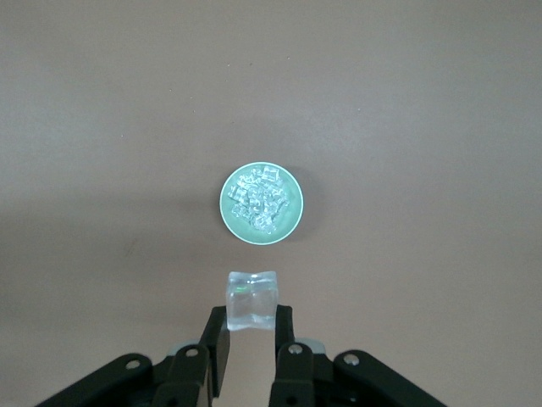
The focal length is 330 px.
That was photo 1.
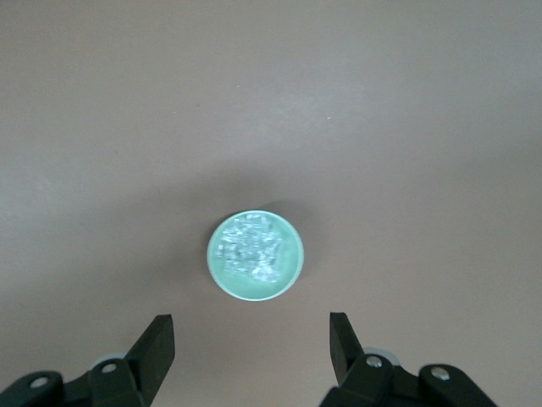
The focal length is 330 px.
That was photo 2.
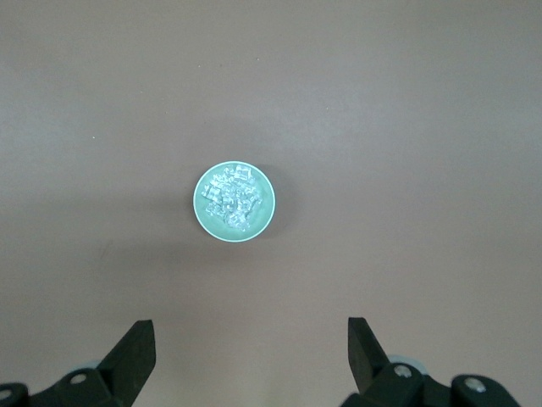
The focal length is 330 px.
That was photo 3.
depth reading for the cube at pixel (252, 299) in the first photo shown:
170 millimetres
